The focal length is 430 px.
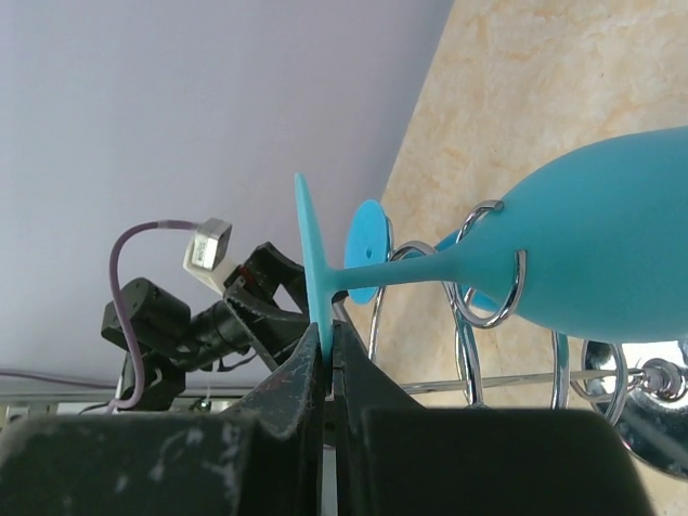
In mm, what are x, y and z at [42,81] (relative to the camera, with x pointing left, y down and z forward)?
(421, -246, 590)

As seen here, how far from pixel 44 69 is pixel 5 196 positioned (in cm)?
21.0

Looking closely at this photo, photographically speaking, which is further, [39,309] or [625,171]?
[39,309]

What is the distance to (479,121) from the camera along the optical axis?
564 millimetres

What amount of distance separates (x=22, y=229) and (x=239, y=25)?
1.568 ft

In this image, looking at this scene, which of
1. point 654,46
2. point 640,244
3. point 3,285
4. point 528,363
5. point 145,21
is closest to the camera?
point 640,244

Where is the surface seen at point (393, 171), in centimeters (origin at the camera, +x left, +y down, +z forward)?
(-8.8, -15.2, 75.3)

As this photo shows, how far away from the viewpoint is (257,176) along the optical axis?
0.763m

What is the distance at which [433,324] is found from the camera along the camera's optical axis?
0.608 meters

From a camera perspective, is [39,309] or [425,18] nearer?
[425,18]

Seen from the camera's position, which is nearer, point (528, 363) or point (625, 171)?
point (625, 171)

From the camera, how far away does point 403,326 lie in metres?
0.676

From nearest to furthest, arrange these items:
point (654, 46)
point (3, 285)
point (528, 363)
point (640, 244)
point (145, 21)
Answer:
point (640, 244) → point (654, 46) → point (528, 363) → point (145, 21) → point (3, 285)

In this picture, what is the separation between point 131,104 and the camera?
64.1 centimetres

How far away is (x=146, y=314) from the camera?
1.353 ft

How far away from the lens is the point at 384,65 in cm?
72.5

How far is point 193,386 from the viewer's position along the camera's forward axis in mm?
878

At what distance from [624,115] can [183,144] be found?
608 millimetres

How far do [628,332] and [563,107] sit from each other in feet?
1.234

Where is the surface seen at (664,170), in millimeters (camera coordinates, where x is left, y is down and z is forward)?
(-99, -27, 130)

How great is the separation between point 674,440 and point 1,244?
90.3cm

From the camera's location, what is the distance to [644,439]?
0.327m

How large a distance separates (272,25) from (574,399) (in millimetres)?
637
